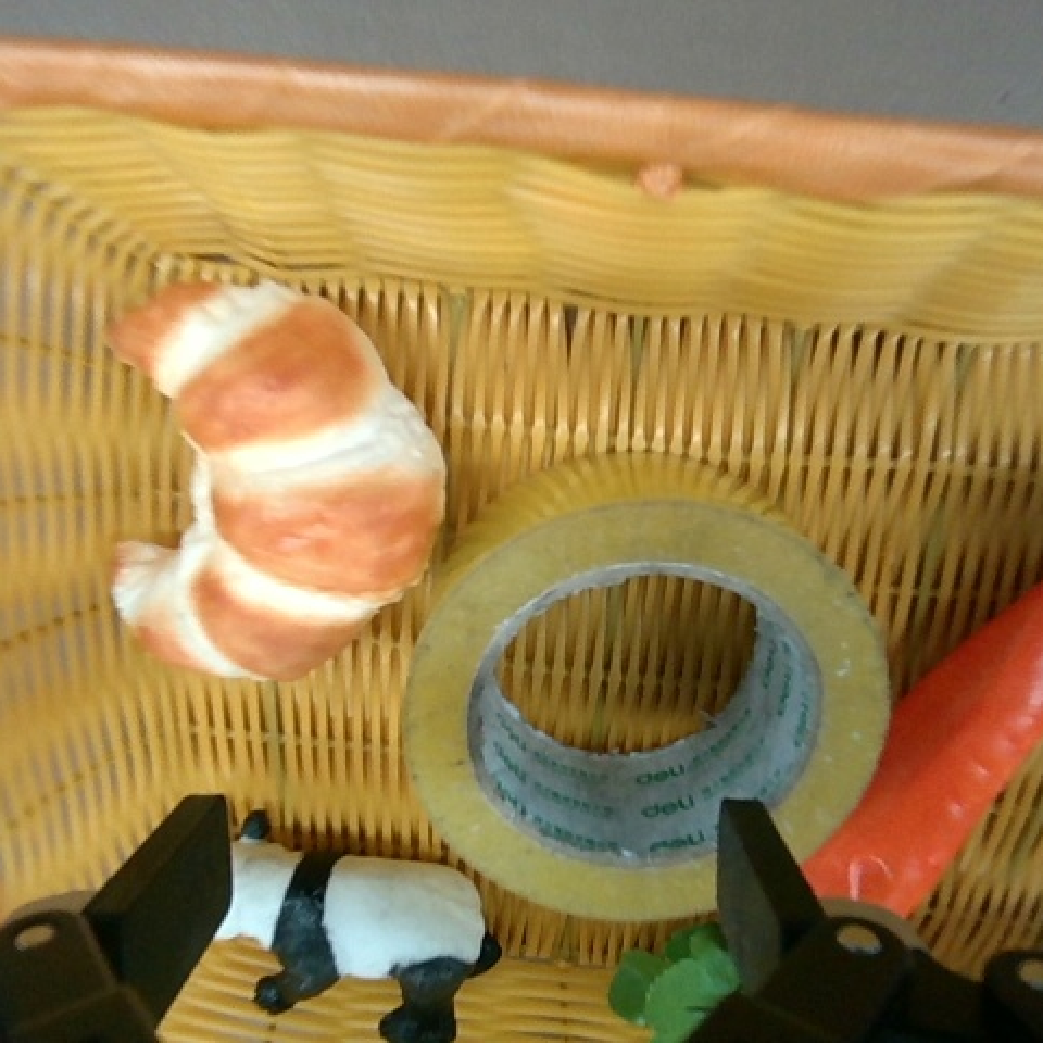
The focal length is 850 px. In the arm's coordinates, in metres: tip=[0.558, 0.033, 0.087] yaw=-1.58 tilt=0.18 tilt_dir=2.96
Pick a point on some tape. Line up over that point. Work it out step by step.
Tape: at (594, 835)
Spot straight below the gripper: (490, 731)
Error right in the image ≈ 0.026 m
Error up in the image ≈ -0.031 m
Image right, in the arm's axes = (cos(yaw), sin(yaw)) = (cos(-1.58), sin(-1.58)) = (-0.009, -1.000)
Image up, in the arm's axes = (-sin(yaw), cos(yaw)) = (1.000, -0.009)
Move = error right × image right + error up × image up = 0.026 × (-0.009, -1.000) + (-0.031) × (1.000, -0.009) = (-0.031, -0.026) m
Goal = tip + move = (0.558, 0.033) + (-0.031, -0.026) = (0.527, 0.007) m
Length of the move = √((-0.031)² + (-0.026)²) = 0.040 m
Lined up before moving (within 0.02 m)? 0.040 ≥ 0.02, so no
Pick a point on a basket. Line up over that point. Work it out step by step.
Basket: at (922, 331)
Spot straight below the gripper: (490, 731)
Error right in the image ≈ 0.109 m
Error up in the image ≈ 0.095 m
Image right, in the arm's axes = (cos(yaw), sin(yaw)) = (cos(-1.58), sin(-1.58)) = (-0.009, -1.000)
Image up, in the arm's axes = (-sin(yaw), cos(yaw)) = (1.000, -0.009)
Move = error right × image right + error up × image up = 0.109 × (-0.009, -1.000) + 0.095 × (1.000, -0.009) = (0.094, -0.110) m
Goal = tip + move = (0.558, 0.033) + (0.094, -0.110) = (0.652, -0.077) m
Length of the move = √(0.094² + (-0.110)²) = 0.145 m
Lined up before moving (within 0.02 m)? 0.145 ≥ 0.02, so no
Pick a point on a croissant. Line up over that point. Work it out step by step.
Croissant: at (318, 476)
Spot straight below the gripper: (490, 731)
Error right in the image ≈ -0.034 m
Error up in the image ≈ 0.068 m
Image right, in the arm's axes = (cos(yaw), sin(yaw)) = (cos(-1.58), sin(-1.58)) = (-0.009, -1.000)
Image up, in the arm's axes = (-sin(yaw), cos(yaw)) = (1.000, -0.009)
Move = error right × image right + error up × image up = -0.034 × (-0.009, -1.000) + 0.068 × (1.000, -0.009) = (0.068, 0.033) m
Goal = tip + move = (0.558, 0.033) + (0.068, 0.033) = (0.626, 0.066) m
Length of the move = √(0.068² + 0.033²) = 0.076 m
Lined up before moving (within 0.02 m)? 0.076 ≥ 0.02, so no
